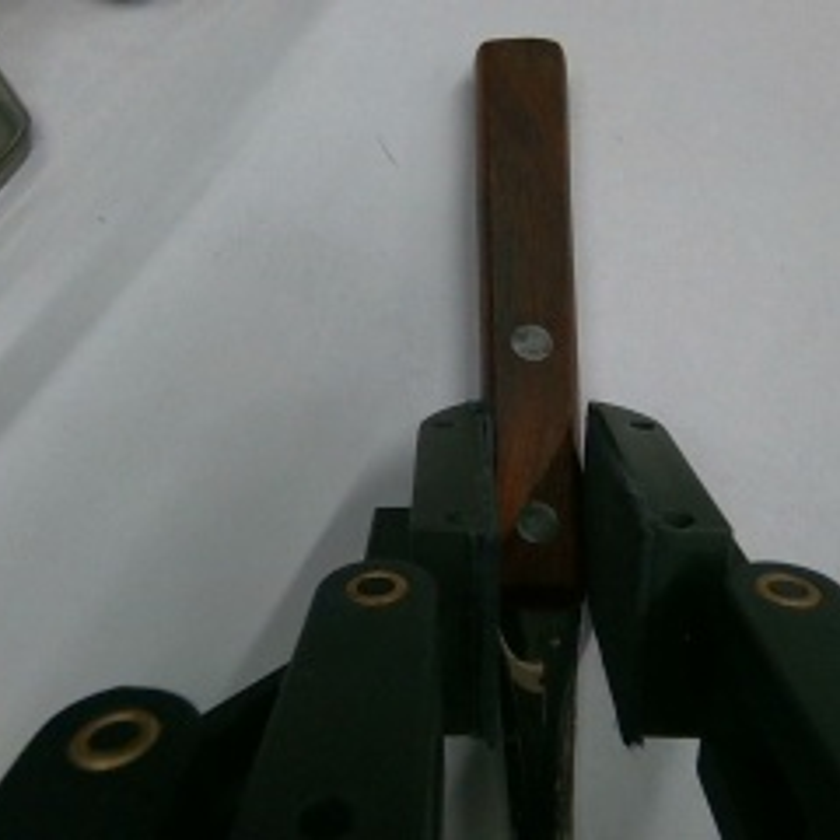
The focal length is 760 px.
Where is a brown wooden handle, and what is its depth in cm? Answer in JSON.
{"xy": [526, 320], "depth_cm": 9.8}
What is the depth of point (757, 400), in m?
0.12
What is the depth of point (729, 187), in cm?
13.5
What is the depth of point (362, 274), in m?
0.13
